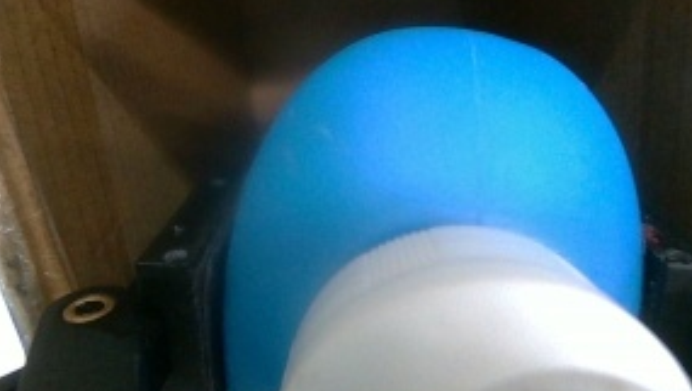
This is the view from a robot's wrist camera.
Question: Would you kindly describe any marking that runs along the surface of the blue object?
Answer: A thin, faint seam line runs down the blue surface.

Question: What's the distance from my viewpoint to the surface at 600,166?
Answer: Around 7.6 centimeters

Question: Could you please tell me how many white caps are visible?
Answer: There is one white cap in view.

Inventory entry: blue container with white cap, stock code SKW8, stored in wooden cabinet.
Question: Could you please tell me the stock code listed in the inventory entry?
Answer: SKW8

Question: I want to know how far the surface at 574,25 is from the blue bottle seen at 443,171.
Answer: Around 5.4 centimeters

Question: how far away is the surface at 32,20 from the camera in this shot
Answer: Around 7.1 centimeters

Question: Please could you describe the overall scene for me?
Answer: A rounded blue object with a white, cap-like part in front of it fills most of the view, with black gripper parts at the sides. Behind it are brown, wood-like surfaces, partly in deep shadow.

Question: Seen from the camera, which is farther off, the blue bottle seen at 443,171 or the surface at 416,1?
Answer: The surface at 416,1

